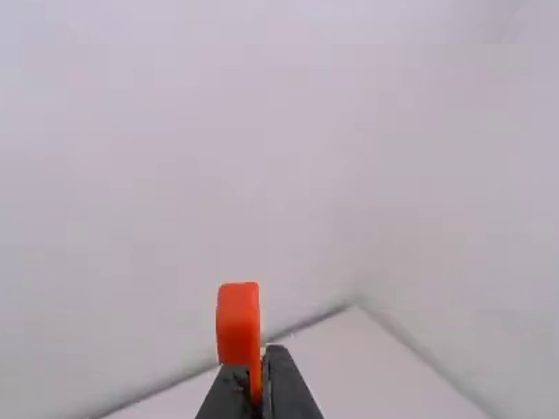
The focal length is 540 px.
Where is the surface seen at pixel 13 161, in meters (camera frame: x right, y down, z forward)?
(-0.200, -0.036, 0.395)

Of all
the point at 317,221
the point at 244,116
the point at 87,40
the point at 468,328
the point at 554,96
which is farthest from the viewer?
the point at 468,328

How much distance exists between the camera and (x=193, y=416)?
2.290 feet

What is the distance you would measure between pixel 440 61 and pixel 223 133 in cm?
41.7

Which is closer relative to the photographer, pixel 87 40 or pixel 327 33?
pixel 87 40

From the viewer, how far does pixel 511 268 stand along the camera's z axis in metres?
0.926

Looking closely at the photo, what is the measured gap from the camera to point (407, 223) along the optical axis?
3.391 ft

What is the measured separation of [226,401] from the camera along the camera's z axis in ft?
0.243

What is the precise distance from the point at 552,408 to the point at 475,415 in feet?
0.401

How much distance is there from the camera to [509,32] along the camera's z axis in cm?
88.5

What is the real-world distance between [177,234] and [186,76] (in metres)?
0.182

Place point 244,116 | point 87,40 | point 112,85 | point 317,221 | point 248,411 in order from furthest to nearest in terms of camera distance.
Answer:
point 317,221 → point 244,116 → point 112,85 → point 87,40 → point 248,411

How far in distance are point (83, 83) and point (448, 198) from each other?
735mm

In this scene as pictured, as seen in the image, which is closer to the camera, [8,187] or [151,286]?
[8,187]

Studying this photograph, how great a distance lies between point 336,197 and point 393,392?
358 mm

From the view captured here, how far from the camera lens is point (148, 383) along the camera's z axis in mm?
696

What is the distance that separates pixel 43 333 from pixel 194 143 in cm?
23.5

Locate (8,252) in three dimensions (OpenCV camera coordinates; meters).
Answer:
(-0.222, 0.035, 0.435)

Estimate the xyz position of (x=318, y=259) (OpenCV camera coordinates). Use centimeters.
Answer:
(6.1, 7.8, 86.8)

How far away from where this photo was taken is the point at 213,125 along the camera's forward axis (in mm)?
530

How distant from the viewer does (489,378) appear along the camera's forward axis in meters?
0.968

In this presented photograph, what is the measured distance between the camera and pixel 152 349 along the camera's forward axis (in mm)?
663

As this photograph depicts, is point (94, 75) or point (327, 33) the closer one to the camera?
point (94, 75)
